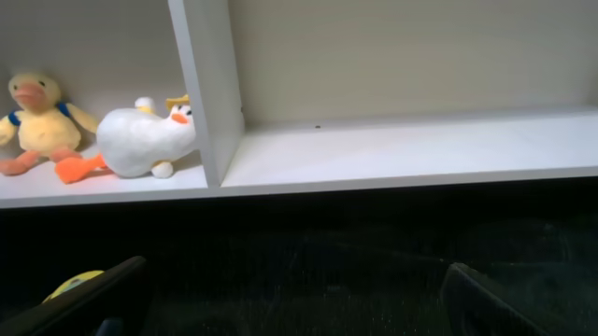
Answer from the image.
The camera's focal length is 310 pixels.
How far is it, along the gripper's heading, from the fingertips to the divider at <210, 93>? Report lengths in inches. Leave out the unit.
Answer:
9.1
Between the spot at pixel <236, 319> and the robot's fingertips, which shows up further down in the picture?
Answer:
the spot at pixel <236, 319>
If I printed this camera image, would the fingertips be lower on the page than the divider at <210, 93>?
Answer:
yes
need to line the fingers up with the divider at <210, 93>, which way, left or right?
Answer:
left
